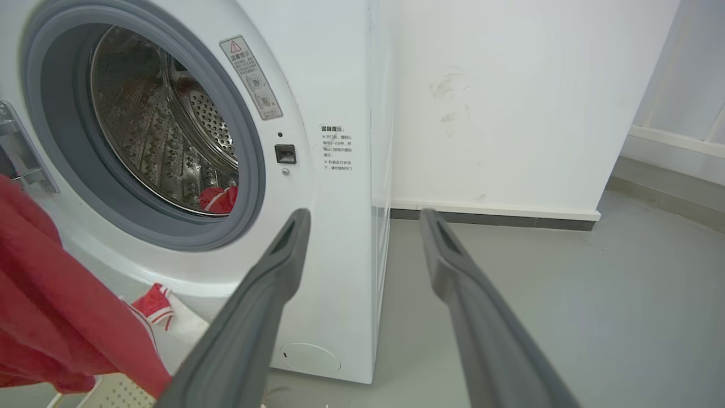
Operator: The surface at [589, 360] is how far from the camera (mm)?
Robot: 563 mm
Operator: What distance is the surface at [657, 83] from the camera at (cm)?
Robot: 101.4 cm
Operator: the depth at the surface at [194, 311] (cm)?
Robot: 47.9 cm
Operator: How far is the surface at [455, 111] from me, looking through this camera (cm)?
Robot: 81.6 cm
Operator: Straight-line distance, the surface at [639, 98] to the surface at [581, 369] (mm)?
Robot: 708 mm
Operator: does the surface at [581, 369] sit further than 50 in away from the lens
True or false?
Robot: False
